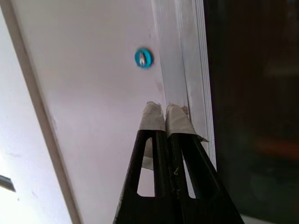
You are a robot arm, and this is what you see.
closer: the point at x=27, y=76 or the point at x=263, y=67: the point at x=263, y=67
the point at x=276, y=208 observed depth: 39.2 centimetres
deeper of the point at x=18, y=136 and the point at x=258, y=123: the point at x=18, y=136
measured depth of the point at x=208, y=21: 33.0 centimetres
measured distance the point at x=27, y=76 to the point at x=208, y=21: 75.0 centimetres
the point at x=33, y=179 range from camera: 114.0 centimetres
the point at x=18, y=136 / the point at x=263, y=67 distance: 99.3 centimetres
